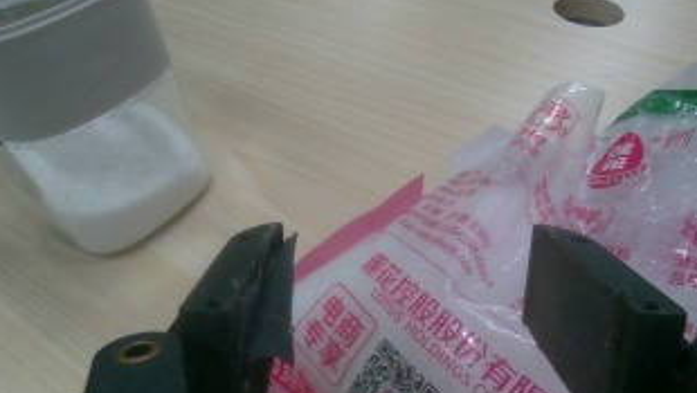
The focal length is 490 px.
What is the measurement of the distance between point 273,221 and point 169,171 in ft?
0.166

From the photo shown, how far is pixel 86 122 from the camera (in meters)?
0.173

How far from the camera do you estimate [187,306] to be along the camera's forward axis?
7.0cm

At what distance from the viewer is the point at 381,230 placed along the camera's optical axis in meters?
0.167

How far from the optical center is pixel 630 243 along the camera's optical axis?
0.498 ft

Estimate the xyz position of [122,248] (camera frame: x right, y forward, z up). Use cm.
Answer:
(-9.9, 21.6, -2.3)

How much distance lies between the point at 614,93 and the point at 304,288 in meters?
0.234

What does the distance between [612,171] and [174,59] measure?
0.919 ft

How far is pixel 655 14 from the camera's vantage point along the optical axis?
0.353 metres

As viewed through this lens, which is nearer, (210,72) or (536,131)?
(536,131)

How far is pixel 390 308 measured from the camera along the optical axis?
137 mm

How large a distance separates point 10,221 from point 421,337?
21.6cm

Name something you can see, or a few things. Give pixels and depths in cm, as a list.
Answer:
- bag (489,263): 13.8 cm

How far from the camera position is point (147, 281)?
210mm

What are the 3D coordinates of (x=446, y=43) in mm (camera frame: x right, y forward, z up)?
(67, 337, 104)

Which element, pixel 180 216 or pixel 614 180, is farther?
pixel 180 216

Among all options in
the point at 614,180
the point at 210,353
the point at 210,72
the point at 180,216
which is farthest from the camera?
the point at 210,72

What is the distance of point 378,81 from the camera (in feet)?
1.010
